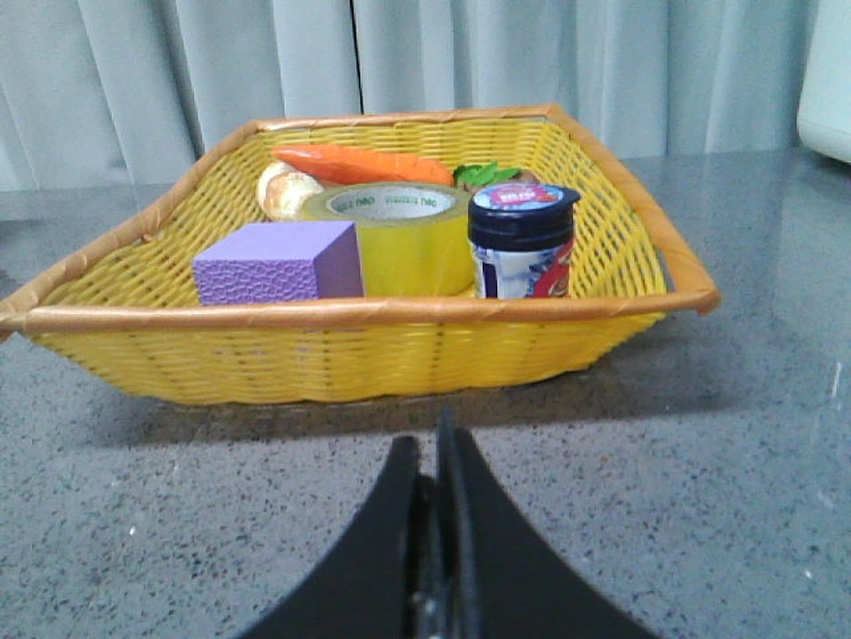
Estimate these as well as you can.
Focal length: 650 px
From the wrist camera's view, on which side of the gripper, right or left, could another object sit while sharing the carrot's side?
left
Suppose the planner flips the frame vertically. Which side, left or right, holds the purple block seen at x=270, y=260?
left
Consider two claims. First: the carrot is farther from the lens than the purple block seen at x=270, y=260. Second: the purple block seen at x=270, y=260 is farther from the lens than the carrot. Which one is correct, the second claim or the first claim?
the first claim
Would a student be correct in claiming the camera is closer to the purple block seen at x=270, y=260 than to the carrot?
yes
